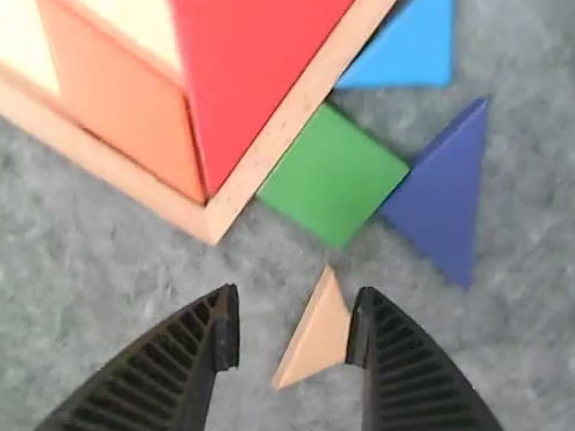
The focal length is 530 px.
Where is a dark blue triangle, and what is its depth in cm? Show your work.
Position in the image: (442, 191)
Opposite edges: (398, 185), (478, 193)
Span in pixels = sqrt((478 - 398)^2 + (193 - 185)^2) = 80 px
Actual span ≈ 2.8 cm
Depth = focal length * actual span / span in pixels = 530 * 2.8 / 80 = 18.6 cm
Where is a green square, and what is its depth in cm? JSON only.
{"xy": [332, 172], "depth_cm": 16.8}
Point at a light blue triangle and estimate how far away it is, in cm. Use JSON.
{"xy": [407, 40], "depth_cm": 15.5}
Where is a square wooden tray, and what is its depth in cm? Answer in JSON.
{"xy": [265, 154], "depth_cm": 16.5}
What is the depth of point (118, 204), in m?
0.18
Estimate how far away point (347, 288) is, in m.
0.19
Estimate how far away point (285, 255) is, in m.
0.19
